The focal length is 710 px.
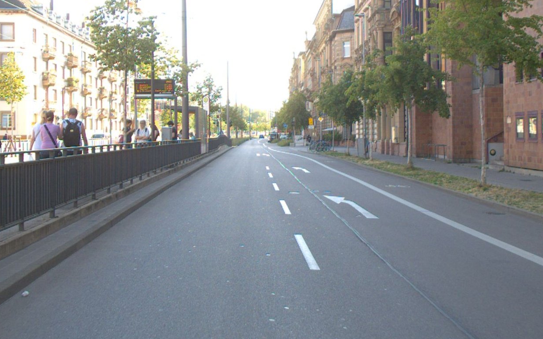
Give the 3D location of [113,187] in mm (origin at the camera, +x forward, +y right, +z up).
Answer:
(15814, -3534, -387)

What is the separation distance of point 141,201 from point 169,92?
47.8 feet

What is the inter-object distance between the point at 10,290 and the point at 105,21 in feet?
46.3

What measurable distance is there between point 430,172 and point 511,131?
333cm

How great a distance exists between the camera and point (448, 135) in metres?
35.7

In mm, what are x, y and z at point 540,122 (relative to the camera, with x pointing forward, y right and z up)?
(23995, 9046, 1502)

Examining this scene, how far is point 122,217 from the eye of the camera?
1247cm

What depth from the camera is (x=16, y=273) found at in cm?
714

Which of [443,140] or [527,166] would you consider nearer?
[527,166]

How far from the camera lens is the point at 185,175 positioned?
80.0 feet

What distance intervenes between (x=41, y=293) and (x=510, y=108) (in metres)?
23.2

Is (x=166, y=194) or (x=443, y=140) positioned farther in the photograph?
(x=443, y=140)

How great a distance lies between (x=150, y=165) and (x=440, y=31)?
9.10 metres

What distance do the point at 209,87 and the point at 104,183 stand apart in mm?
38324

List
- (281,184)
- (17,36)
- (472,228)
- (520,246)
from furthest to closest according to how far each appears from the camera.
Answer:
1. (17,36)
2. (281,184)
3. (472,228)
4. (520,246)

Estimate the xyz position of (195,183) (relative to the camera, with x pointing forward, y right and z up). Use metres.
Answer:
(22.18, -2.40, -0.41)

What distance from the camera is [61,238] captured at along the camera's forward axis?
9.55 meters

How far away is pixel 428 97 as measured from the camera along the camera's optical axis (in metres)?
30.7

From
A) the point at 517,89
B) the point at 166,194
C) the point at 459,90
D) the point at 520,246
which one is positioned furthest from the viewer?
the point at 459,90

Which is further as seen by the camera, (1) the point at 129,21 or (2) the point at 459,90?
(2) the point at 459,90

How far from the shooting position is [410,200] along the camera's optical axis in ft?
58.7

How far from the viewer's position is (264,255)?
30.5 feet

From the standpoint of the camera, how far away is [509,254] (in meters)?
9.88
